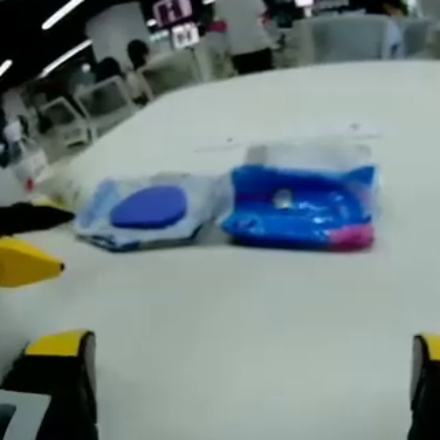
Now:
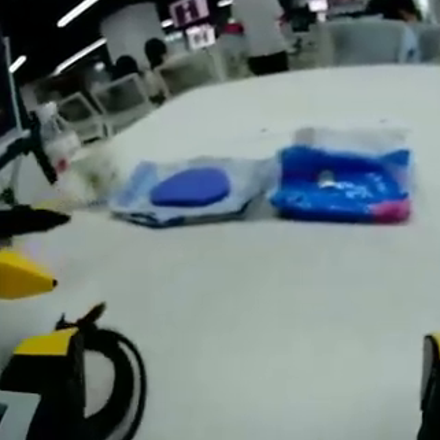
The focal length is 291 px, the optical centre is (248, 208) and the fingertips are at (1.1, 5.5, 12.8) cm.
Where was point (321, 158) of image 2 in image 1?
[276, 177]
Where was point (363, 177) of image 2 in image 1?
[324, 197]
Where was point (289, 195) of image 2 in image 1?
[242, 219]
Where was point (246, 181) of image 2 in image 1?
[201, 201]
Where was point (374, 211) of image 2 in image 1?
[332, 238]
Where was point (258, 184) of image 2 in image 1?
[212, 206]
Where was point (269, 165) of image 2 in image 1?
[223, 185]
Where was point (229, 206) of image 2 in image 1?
[183, 230]
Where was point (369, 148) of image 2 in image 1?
[330, 165]
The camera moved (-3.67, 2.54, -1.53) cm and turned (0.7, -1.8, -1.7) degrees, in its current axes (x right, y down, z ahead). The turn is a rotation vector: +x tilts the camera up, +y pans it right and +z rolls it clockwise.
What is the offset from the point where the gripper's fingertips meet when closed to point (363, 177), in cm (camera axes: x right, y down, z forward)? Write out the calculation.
Match in image 1: (324, 197)
Lens distortion: too large to triangulate
Depth ≈ 26.5 cm
Right of the camera ≈ 11.1 cm
Down from the camera ≈ -3.0 cm
Offset = (right, down, depth) - fingertips = (11.1, -3.0, 26.5) - (1.1, 5.5, 12.8) = (10.0, -8.5, 13.7) cm
Between the fingers? no
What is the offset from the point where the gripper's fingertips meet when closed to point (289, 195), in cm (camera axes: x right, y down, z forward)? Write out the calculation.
Match in image 1: (242, 219)
Lens distortion: small
Corrected for the turn = (242, 219) rotated by (-0.7, 1.8, 1.7) degrees = (251, 223)
Shift in x = 251 - 289 = -38 px
Pixels from centre = 251 - 248 = 3 px
Depth = (focal length × move right - pixels from centre × move ahead) / shift = (291 × (-3.67) - 3 × (-1.53)) / (-38) = (-1067.97 - (-4.59)) / (-38) = -1063.38 / (-38) = 28.0 cm
Right of the camera = (x - centre x) × depth / focal length = (289 - 248) × 28.0 / 291 = 3.9 cm
Down from the camera = (y - centre y) × depth / focal length = (195 - 208) × 28.0 / 291 = -1.3 cm
Offset = (right, down, depth) - fingertips = (3.9, -1.3, 28.0) - (1.1, 5.5, 12.8) = (2.8, -6.8, 15.2) cm
Between the fingers? no
